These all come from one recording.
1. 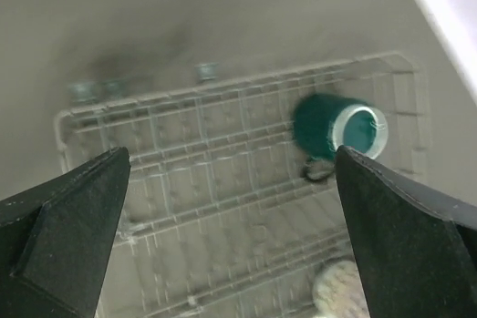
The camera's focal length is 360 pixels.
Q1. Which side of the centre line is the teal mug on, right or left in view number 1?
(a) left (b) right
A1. b

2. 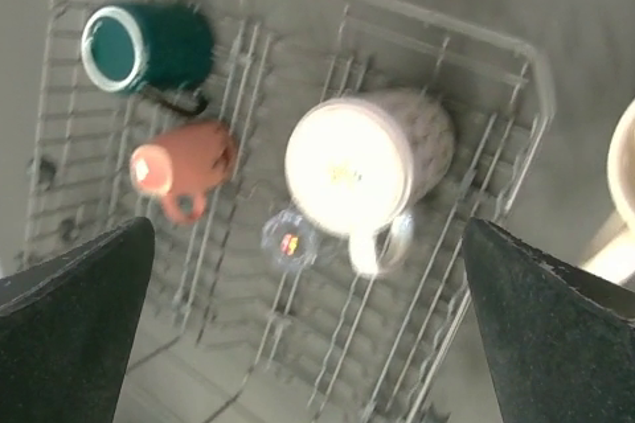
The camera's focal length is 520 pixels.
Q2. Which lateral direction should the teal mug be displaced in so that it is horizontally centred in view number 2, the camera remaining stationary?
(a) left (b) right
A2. b

